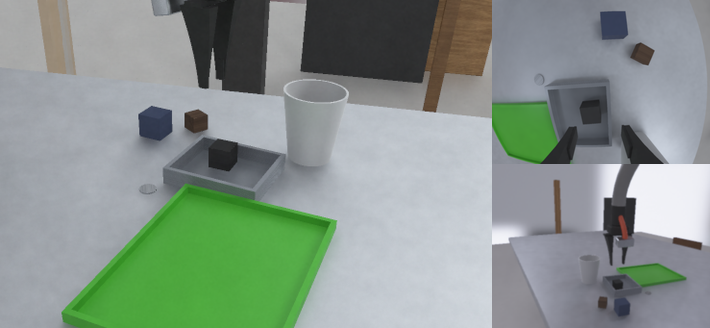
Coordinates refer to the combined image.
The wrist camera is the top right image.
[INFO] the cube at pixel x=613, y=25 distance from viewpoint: 137 millimetres.
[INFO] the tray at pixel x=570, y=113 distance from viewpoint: 197 millimetres.
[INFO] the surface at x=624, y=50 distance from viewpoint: 177 millimetres.
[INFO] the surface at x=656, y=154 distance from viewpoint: 133 millimetres.
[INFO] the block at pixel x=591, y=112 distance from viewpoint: 165 millimetres.
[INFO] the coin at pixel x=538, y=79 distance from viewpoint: 186 millimetres.
